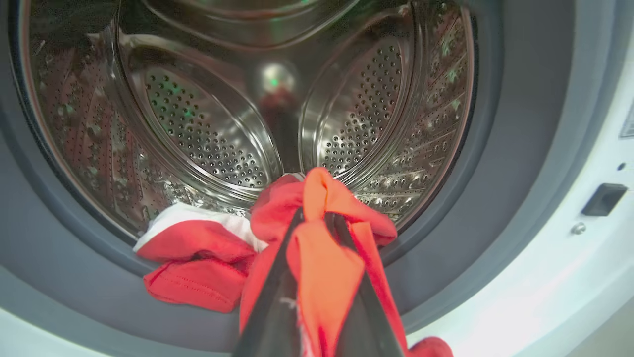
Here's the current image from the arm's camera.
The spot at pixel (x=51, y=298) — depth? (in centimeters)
13.6
